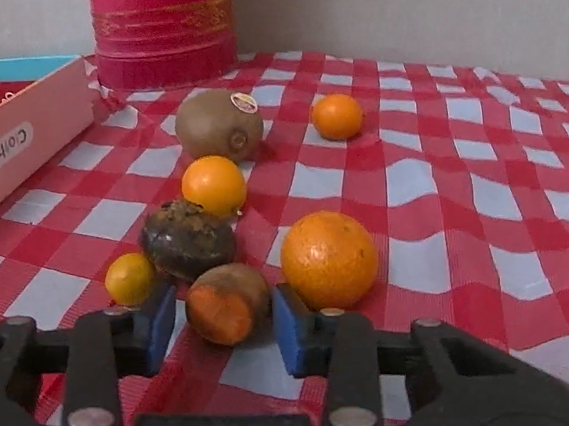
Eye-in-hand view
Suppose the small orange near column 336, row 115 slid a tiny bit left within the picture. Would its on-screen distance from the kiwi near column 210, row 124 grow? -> no
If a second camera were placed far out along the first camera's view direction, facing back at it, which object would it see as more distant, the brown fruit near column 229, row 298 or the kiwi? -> the brown fruit
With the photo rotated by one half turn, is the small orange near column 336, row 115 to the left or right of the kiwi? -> left
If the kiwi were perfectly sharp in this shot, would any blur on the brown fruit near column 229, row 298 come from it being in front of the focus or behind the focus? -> in front of the focus
